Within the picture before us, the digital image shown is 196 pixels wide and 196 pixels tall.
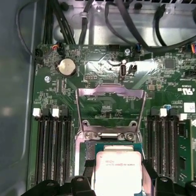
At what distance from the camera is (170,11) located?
212mm

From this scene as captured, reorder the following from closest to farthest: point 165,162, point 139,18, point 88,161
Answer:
point 88,161, point 165,162, point 139,18

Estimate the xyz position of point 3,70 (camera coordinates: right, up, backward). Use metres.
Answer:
(-0.082, 0.024, -0.146)

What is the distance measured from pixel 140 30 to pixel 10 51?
156 mm

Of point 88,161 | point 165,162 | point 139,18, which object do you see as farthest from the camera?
point 139,18

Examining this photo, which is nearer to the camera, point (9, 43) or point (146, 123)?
point (9, 43)

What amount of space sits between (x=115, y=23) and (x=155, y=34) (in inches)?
2.17

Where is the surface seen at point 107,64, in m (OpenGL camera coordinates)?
(0.011, 0.040, -0.195)

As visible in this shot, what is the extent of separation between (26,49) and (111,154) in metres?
0.135

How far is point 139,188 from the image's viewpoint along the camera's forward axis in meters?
0.143

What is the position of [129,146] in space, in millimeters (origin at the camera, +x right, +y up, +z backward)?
(30, -46, -153)

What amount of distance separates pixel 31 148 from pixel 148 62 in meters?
0.169

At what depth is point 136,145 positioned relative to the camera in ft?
0.507

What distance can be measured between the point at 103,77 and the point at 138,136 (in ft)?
0.258

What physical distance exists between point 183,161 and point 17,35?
21.0cm

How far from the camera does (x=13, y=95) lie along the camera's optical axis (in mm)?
161

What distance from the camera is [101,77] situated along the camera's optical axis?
0.194 meters

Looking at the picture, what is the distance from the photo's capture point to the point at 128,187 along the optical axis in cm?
14.4

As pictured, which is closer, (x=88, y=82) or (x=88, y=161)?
(x=88, y=161)

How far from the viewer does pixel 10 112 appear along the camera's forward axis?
158 millimetres

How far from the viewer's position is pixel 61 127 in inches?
7.33

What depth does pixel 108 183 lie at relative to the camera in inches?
5.72

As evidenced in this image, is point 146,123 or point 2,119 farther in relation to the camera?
point 146,123
